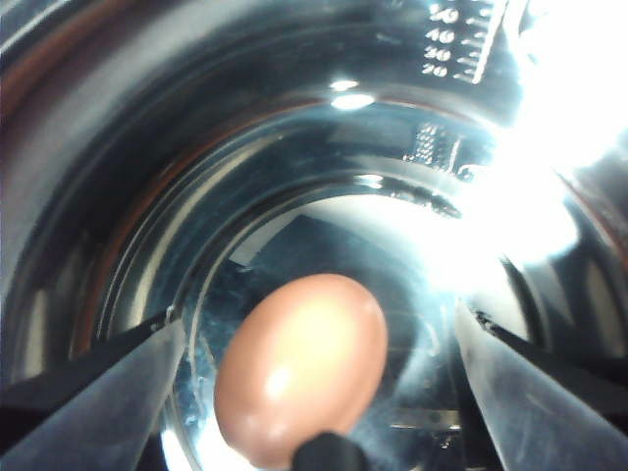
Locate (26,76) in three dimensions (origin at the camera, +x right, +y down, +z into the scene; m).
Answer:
(-0.065, -0.035, 0.097)

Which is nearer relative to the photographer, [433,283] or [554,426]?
[554,426]

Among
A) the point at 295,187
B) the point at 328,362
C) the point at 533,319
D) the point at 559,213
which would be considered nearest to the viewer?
the point at 328,362

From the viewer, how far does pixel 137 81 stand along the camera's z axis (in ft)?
0.37

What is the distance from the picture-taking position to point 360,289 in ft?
0.41

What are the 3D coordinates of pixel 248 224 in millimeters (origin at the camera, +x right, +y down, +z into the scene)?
(-30, -4, 180)

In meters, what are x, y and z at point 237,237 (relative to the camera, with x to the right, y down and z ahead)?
(-0.034, 0.002, 0.180)

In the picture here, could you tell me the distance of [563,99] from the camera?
0.11 metres

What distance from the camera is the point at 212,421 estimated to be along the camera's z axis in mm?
167

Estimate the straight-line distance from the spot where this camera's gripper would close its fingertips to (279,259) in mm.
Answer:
54

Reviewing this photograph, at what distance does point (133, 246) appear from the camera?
15.6 centimetres

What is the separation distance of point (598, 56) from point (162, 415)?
0.559 ft

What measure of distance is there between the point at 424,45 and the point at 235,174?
8.0 centimetres

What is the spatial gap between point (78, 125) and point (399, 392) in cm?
13.6

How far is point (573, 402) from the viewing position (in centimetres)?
8.5

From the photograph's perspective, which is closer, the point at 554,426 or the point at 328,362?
the point at 554,426

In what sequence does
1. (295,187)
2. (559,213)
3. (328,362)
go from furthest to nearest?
(295,187), (559,213), (328,362)

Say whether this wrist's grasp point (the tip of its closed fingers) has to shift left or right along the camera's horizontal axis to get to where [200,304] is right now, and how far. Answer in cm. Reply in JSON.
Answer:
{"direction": "left", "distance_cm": 4.8}

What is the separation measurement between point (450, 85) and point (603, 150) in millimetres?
43

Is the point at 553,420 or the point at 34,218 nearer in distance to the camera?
the point at 553,420

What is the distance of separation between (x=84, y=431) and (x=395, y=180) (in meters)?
0.13

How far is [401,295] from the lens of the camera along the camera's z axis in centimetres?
17.4

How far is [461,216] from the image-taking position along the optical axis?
0.563 feet

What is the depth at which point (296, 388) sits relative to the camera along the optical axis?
0.355 ft

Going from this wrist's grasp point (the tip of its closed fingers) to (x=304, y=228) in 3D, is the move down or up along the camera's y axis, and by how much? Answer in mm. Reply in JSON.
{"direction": "up", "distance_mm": 28}

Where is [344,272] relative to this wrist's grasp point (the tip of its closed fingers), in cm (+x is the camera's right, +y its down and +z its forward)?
(0.9, -1.0, 4.5)

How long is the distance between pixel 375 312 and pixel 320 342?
0.02m
